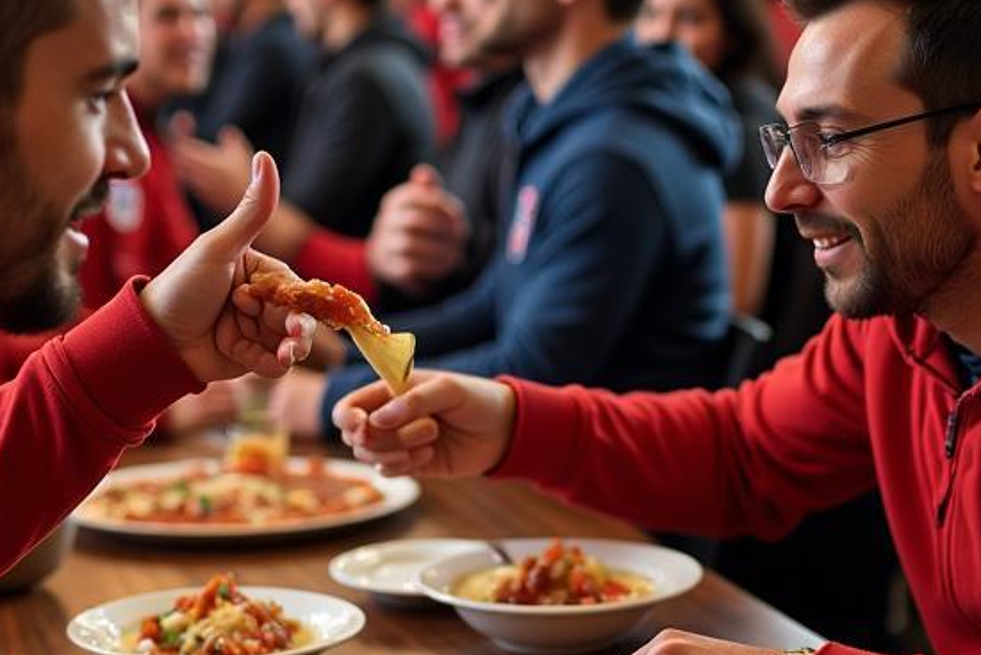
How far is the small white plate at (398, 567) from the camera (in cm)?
254.9
